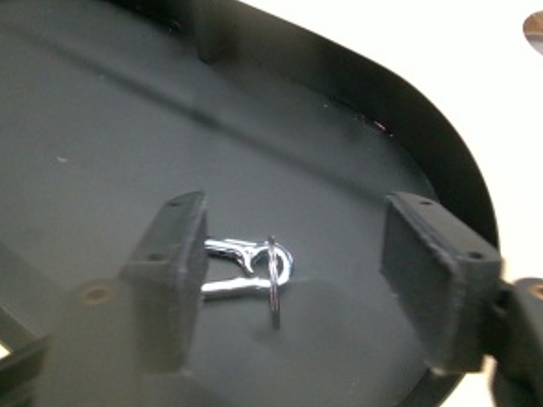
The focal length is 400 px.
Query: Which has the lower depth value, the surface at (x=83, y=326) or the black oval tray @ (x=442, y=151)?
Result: The surface at (x=83, y=326).
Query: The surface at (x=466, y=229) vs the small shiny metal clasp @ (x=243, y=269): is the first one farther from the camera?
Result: Nope.
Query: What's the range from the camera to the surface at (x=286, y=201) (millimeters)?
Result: 163 mm.
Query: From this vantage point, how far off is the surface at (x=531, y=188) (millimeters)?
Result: 177 mm.
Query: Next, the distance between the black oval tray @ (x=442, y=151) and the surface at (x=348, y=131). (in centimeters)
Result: 4.2 cm.
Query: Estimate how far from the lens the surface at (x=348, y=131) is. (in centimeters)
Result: 18.1 cm.
